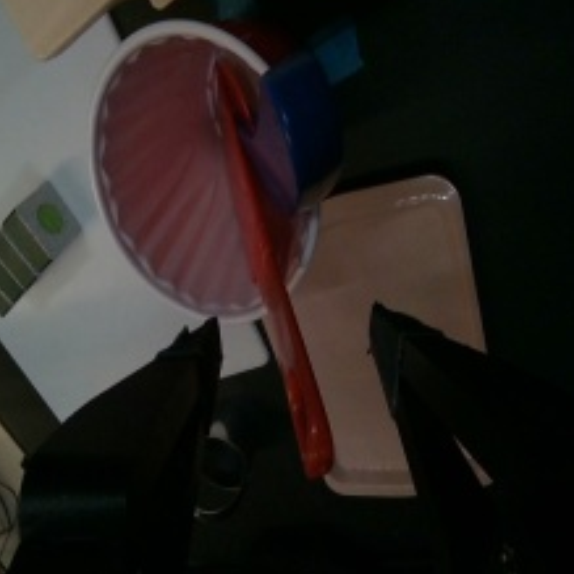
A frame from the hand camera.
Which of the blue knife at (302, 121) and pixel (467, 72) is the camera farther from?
Pixel (467, 72).
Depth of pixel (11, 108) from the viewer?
29.7 cm.
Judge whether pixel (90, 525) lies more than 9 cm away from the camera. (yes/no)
No.
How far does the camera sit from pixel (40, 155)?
30.9 cm.
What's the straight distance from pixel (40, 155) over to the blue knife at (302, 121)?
27.1 cm.
